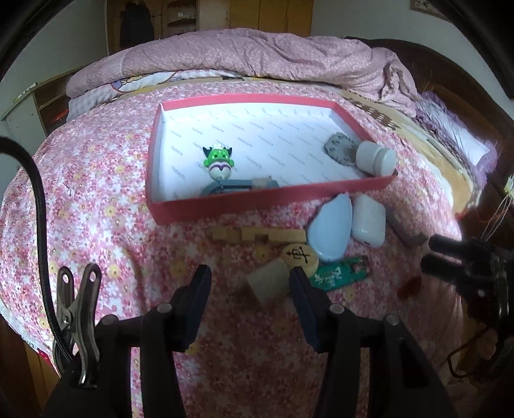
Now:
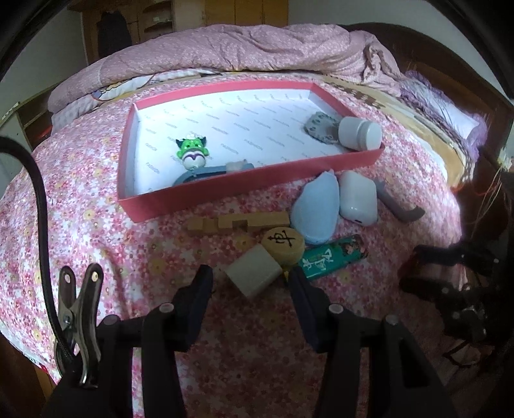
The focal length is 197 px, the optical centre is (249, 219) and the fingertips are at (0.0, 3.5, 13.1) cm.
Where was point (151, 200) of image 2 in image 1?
[179, 206]
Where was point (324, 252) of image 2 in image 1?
[334, 270]
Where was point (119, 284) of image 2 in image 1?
[139, 283]
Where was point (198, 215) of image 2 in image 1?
[221, 224]
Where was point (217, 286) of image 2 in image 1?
[234, 292]
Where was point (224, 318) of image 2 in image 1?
[239, 322]
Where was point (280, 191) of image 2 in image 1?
[299, 209]
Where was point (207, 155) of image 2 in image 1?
[232, 166]
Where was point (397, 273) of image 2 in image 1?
[396, 293]
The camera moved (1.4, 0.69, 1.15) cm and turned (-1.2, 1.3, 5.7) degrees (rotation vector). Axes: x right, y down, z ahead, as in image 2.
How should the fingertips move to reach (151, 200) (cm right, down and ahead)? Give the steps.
Match in image 1: (179, 206)
Lens distortion: too large to triangulate
Depth ≈ 13.2 cm
Right of the camera ≈ -7.2 cm
Down from the camera ≈ -1.4 cm
Offset = (right, down, depth) - fingertips = (-7.2, -1.4, 13.2) - (0.0, 3.5, 13.1) = (-7.2, -4.9, 0.1) cm
Between the fingers? no
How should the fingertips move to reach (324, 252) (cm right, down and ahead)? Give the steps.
Match in image 1: (334, 270)
Lens distortion: small
Corrected for the turn = (334, 270) rotated by (1.2, -1.3, -5.7) degrees = (333, 257)
Shift in x = 333 - 324 = 9 px, too small to triangulate
Depth ≈ 13.9 cm
Right of the camera ≈ 5.6 cm
Down from the camera ≈ 2.5 cm
Offset = (right, down, depth) - fingertips = (5.6, 2.5, 13.9) - (0.0, 3.5, 13.1) = (5.6, -1.0, 0.8) cm
Between the fingers? no
